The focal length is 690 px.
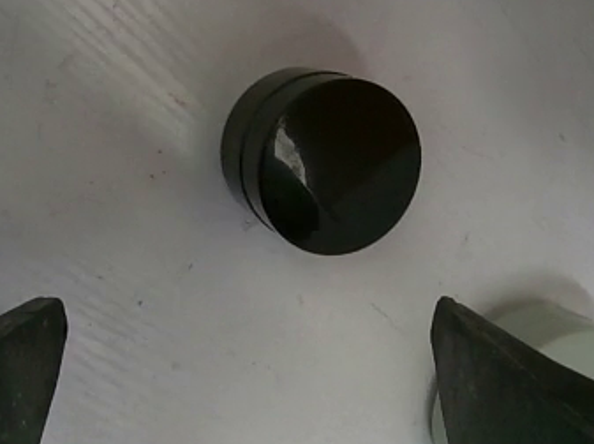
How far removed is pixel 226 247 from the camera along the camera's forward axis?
0.199m

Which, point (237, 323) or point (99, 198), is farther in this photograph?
point (237, 323)

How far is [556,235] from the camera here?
0.814 ft

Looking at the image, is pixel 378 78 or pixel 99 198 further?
pixel 378 78

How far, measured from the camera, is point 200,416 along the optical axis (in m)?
0.211

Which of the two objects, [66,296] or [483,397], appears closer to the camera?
[483,397]

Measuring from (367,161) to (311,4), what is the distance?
0.049 metres

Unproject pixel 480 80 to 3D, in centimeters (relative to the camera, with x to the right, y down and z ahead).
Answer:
(5.7, -4.4, 21.7)

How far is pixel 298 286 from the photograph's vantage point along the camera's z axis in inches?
8.36

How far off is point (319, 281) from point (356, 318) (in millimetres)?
20

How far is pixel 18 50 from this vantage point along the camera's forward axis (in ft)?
0.535

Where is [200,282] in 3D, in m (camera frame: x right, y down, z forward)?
(-0.028, 0.018, 0.199)

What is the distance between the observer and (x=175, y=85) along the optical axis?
0.180 meters

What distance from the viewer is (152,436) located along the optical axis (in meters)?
0.207

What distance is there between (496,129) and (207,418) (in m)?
0.130

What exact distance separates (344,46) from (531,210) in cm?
9.2

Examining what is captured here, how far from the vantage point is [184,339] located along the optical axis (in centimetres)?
20.2
